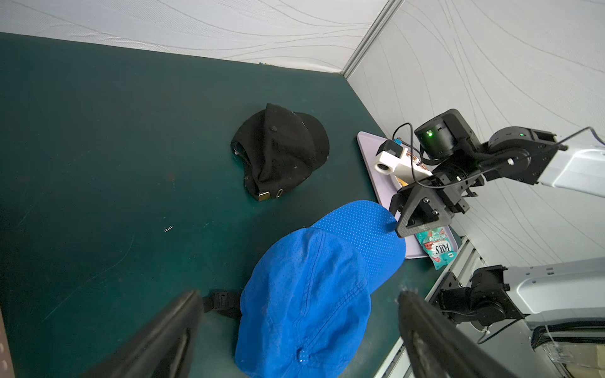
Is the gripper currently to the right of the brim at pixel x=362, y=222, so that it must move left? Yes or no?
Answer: No
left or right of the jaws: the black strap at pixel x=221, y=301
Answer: left
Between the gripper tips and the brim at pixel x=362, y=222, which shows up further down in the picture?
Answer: The gripper tips
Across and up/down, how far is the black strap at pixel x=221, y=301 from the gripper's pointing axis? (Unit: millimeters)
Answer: left by 109, down by 187
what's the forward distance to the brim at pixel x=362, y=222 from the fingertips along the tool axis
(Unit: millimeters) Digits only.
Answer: 195
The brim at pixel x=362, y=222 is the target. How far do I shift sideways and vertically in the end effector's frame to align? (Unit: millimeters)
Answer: right by 95, down by 105
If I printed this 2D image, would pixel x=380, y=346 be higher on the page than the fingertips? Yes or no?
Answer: No
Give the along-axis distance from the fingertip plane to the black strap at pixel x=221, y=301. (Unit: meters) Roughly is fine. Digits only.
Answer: 0.13
